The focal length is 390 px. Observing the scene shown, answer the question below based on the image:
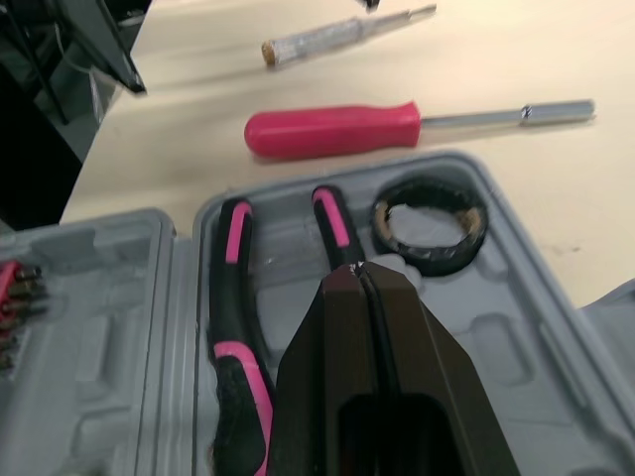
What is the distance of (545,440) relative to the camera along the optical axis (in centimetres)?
12.4

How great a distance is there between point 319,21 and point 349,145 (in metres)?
0.186

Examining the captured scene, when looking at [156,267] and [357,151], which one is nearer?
[156,267]

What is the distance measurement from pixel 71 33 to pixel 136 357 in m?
0.119

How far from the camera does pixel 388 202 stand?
173 mm

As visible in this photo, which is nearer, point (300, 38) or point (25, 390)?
point (25, 390)

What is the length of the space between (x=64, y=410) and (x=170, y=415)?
1.82 inches

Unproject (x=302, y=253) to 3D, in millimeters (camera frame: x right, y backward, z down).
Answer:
(-9, -183, 6)

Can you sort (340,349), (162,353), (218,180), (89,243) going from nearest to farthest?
(340,349) < (162,353) < (89,243) < (218,180)

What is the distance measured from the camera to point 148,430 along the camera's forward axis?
12.7cm

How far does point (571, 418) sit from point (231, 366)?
111 millimetres

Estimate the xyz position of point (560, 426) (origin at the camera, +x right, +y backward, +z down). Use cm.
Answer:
(7.8, -12.5, 6.1)

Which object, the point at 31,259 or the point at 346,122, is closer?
the point at 31,259

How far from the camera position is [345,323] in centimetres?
6.7

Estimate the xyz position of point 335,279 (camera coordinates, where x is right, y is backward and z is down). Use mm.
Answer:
(3, -81, 8)

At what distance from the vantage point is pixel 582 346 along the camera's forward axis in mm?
126

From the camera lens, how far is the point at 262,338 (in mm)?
150

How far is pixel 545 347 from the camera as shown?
5.31 inches

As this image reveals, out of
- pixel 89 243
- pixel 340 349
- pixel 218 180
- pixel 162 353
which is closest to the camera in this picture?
pixel 340 349

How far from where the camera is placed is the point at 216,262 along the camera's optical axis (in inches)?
6.02

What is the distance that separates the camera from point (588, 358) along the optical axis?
0.124 metres

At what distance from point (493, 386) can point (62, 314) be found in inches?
6.98
